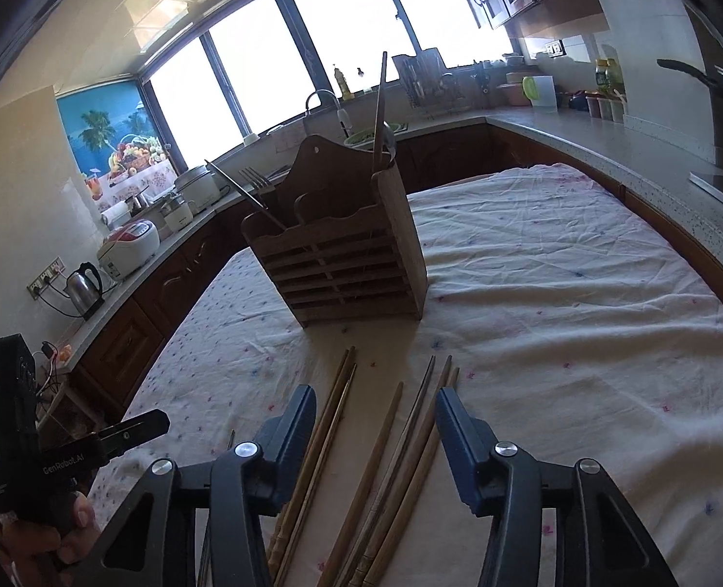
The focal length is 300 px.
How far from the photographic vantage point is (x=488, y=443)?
0.073m

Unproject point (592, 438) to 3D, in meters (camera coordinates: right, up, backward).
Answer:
(0.143, -0.088, -0.127)

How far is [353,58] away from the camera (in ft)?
4.865

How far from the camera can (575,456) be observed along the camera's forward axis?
12.5cm

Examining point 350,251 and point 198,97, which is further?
point 198,97

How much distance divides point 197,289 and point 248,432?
1256 mm

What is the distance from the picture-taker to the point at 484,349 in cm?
22.1

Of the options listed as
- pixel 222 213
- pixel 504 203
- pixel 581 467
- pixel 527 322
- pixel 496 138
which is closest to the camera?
pixel 581 467

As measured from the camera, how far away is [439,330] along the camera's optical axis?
25.7cm

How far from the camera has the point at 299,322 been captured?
33.6cm

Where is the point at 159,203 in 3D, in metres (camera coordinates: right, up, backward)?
(-1.352, 0.624, -1.606)

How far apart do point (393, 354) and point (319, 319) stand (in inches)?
4.41

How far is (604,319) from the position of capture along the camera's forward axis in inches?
7.42

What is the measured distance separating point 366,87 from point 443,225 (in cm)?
165.2

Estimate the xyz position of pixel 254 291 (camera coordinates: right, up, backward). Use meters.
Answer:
(-0.177, 0.005, -0.471)

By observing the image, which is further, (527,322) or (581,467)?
(527,322)

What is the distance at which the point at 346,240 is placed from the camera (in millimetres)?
248

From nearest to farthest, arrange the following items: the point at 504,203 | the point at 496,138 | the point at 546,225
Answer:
the point at 546,225 → the point at 504,203 → the point at 496,138

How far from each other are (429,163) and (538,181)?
861 millimetres

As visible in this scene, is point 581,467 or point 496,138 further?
point 496,138

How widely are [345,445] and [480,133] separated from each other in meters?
1.297

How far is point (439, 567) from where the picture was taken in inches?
4.20

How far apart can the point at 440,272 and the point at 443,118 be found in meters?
1.264
